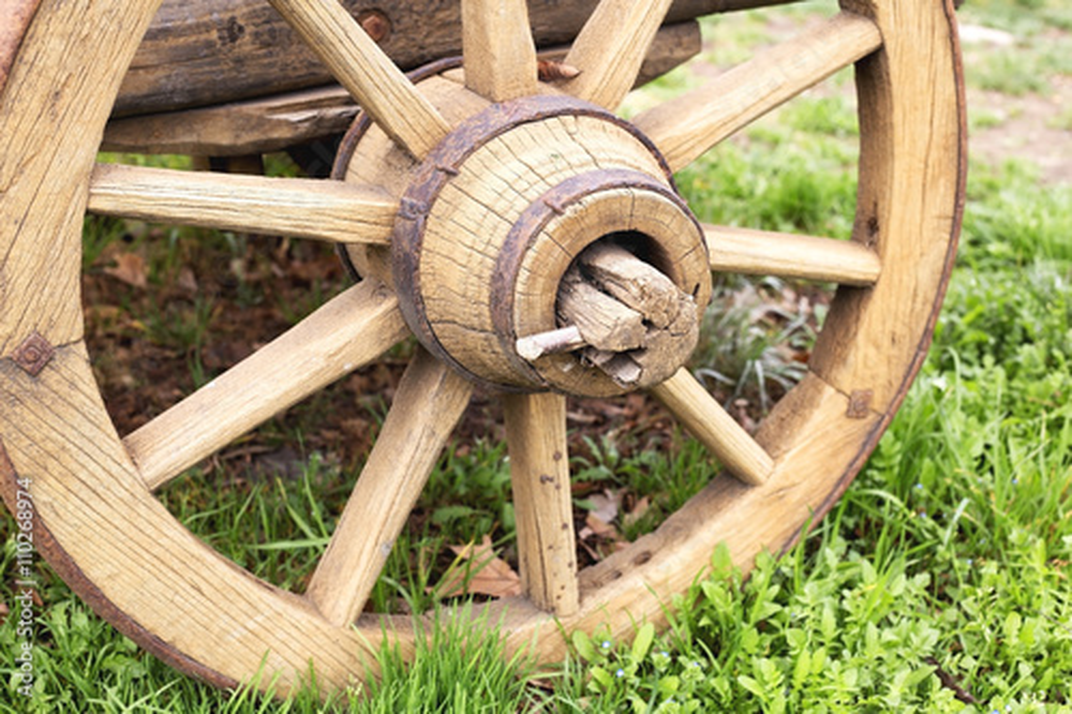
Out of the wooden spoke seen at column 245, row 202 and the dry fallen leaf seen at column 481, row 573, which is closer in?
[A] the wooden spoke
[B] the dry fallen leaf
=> [A]
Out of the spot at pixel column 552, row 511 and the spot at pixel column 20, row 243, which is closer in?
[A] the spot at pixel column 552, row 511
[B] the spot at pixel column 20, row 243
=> [B]
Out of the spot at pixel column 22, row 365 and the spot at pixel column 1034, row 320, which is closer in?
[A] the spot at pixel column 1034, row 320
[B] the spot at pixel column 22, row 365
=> [B]
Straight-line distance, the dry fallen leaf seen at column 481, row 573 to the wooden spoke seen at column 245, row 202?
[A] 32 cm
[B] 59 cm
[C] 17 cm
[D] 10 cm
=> [B]
